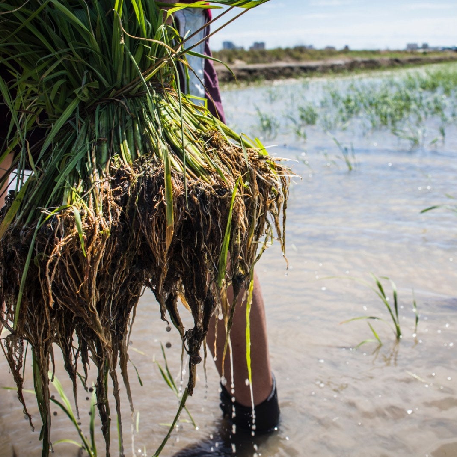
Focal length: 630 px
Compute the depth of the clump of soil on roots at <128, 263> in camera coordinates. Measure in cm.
76.5

